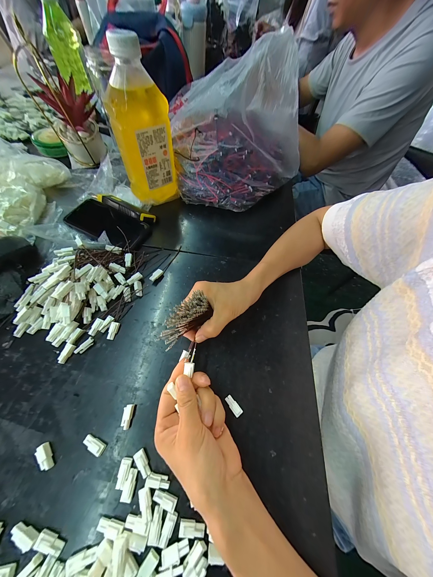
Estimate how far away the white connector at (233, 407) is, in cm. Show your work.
Endpoints: (227, 395), (240, 416)
Real size: about 3.1 cm
Size in pixels = sqrt((240 - 227)^2 + (416 - 395)^2) = 25 px
Focal length: about 180 px
Depth = focal length * real size / size in pixels = 180 * 3.1 / 25 = 22.3 cm
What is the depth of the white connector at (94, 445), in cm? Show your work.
Endpoints: (84, 438), (103, 452)
Real size: about 2.7 cm
Size in pixels = sqrt((103 - 84)^2 + (452 - 438)^2) = 24 px
Depth = focal length * real size / size in pixels = 180 * 2.7 / 24 = 20.3 cm
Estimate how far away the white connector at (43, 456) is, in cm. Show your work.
Endpoints: (40, 444), (49, 470)
Real size: about 2.9 cm
Size in pixels = sqrt((49 - 40)^2 + (470 - 444)^2) = 28 px
Depth = focal length * real size / size in pixels = 180 * 2.9 / 28 = 18.6 cm
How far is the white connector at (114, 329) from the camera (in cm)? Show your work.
Endpoints: (116, 322), (109, 340)
Real size: about 2.8 cm
Size in pixels = sqrt((116 - 109)^2 + (340 - 322)^2) = 19 px
Depth = focal length * real size / size in pixels = 180 * 2.8 / 19 = 26.5 cm
